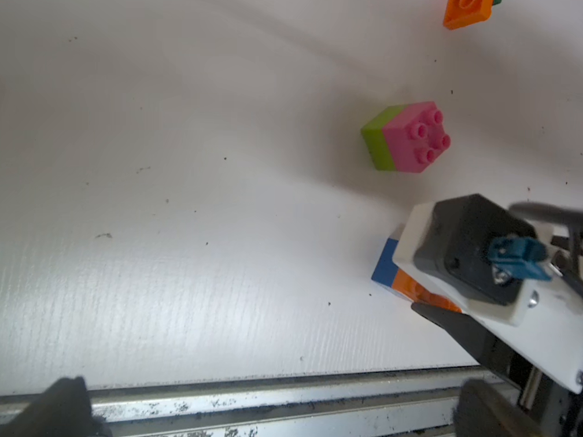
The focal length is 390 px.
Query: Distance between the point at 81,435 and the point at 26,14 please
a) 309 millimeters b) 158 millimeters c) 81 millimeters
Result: b)
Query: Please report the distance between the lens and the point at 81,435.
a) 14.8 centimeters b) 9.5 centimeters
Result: b)
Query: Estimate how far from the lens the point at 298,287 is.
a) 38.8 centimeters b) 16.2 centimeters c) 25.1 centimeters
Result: c)
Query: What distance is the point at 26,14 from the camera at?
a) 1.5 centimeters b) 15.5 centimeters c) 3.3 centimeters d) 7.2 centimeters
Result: b)
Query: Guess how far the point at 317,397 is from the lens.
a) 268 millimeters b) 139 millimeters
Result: a)
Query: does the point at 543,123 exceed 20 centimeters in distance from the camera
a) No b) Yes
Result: b)
